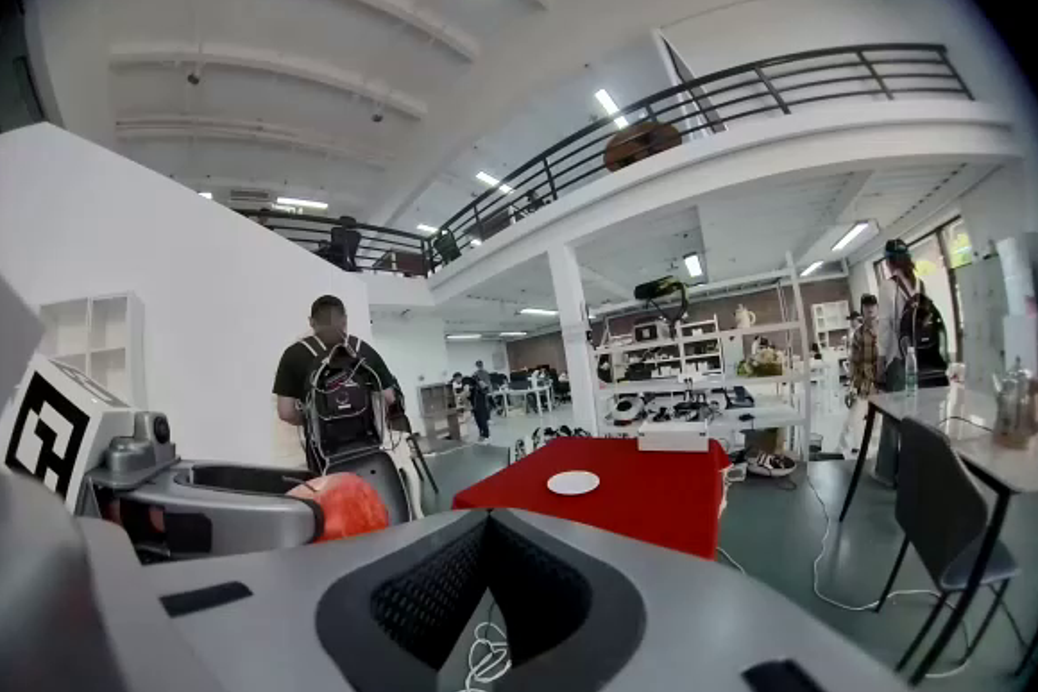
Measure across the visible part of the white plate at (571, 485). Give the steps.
Actual size: about 15.7 cm
Edge pixels: (546, 483), (598, 483)
Apparent size = 598 - 546 = 52 px
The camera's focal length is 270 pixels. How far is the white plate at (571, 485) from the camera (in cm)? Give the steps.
Distance from the camera = focal length * actual size / apparent size = 270 * 15.7 / 52 = 81.5 cm
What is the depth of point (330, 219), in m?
3.296
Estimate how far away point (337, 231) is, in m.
3.396
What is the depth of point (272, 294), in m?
1.488
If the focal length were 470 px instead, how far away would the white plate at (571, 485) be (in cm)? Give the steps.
Distance from the camera = focal length * actual size / apparent size = 470 * 15.7 / 52 = 141.9 cm
